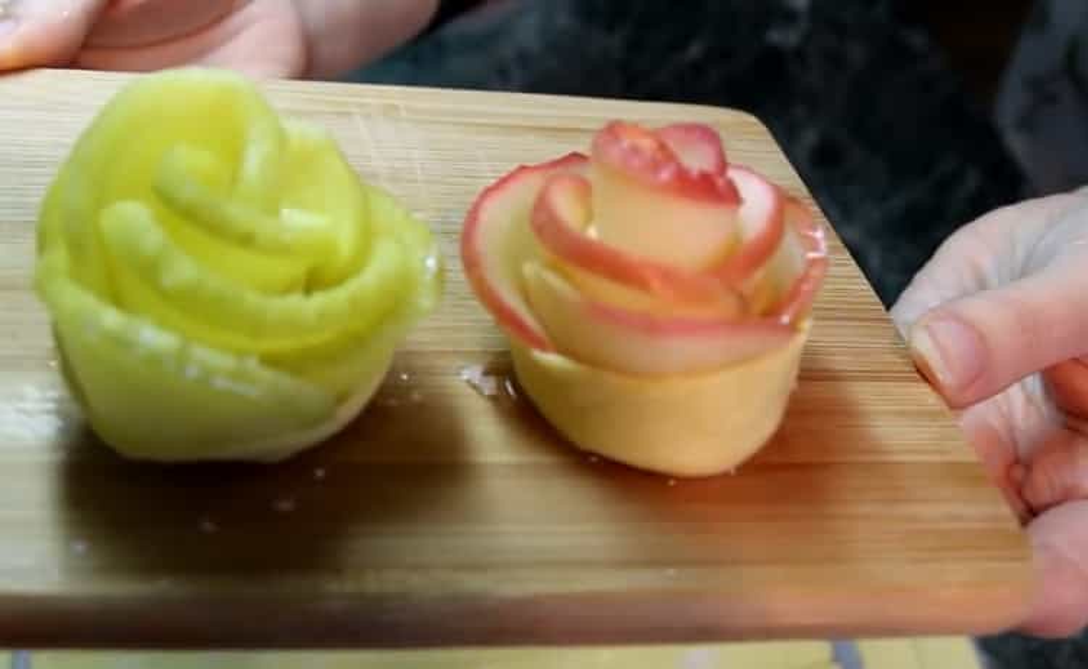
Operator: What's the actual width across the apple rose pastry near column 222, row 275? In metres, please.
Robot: Approx. 0.067 m
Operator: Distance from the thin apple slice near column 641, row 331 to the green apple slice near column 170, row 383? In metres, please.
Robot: Approx. 0.083 m
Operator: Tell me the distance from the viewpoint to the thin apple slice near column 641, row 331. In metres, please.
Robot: Approx. 0.352 m
